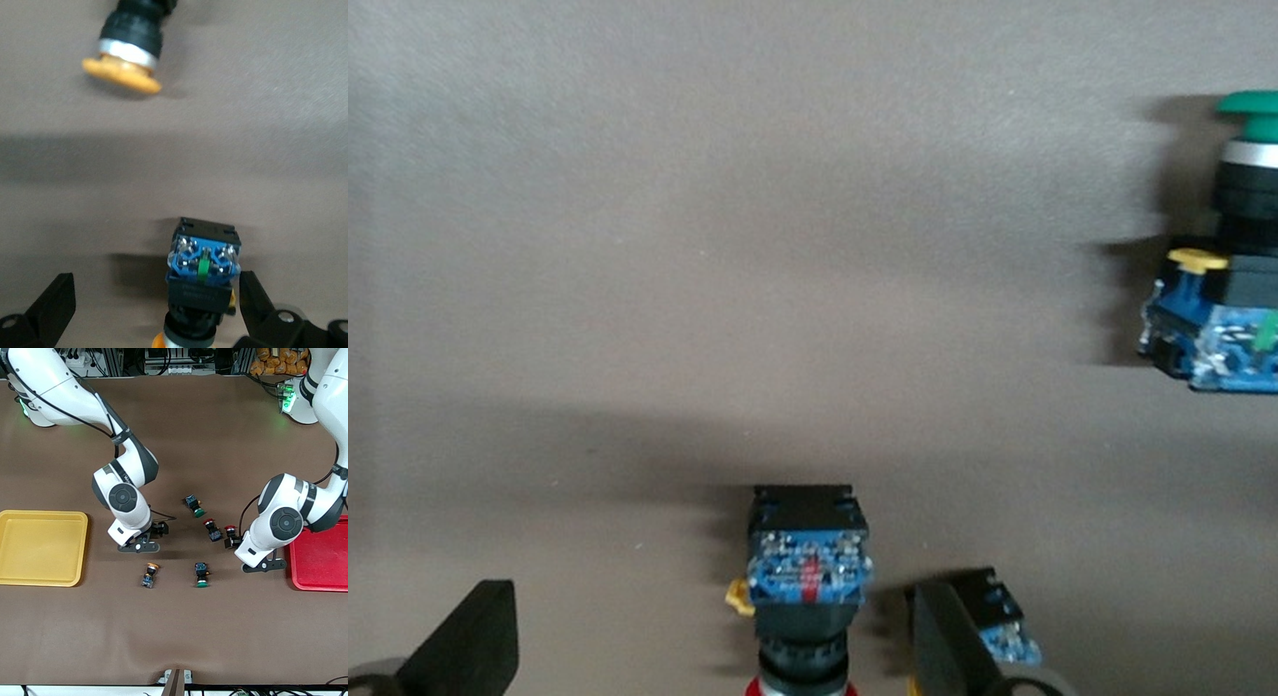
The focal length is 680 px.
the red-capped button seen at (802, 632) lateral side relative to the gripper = right
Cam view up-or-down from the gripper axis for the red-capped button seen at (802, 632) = down
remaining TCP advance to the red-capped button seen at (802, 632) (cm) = 3.9
